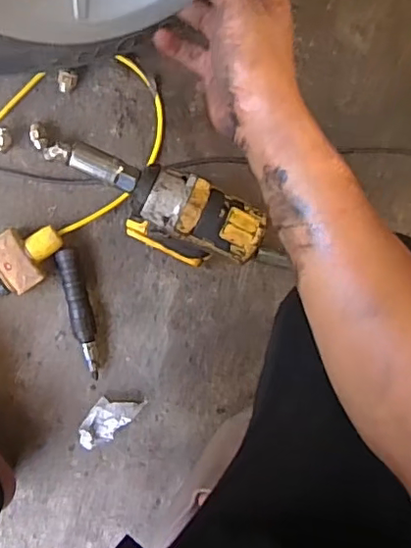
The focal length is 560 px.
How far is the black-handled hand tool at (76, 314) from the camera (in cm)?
73.6
